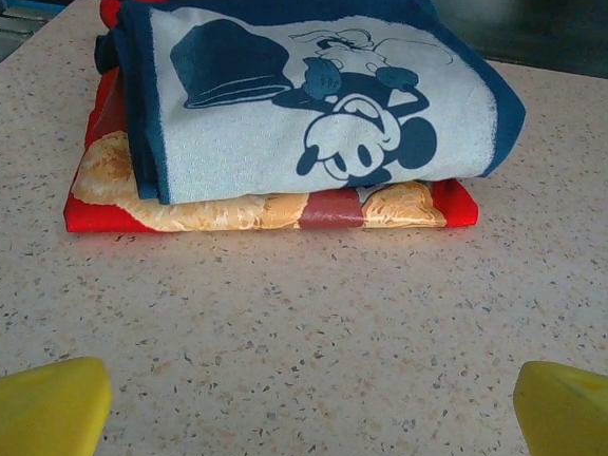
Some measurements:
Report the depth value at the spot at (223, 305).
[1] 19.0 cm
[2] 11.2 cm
1
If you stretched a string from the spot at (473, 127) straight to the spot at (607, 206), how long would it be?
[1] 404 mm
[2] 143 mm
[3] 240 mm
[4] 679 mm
2
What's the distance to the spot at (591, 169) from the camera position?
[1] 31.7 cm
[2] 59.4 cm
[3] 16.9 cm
1
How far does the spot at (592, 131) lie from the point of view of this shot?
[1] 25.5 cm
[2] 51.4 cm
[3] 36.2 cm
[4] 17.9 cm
3
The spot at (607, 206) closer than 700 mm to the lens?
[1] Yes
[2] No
1
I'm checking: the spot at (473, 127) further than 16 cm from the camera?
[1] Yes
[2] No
1
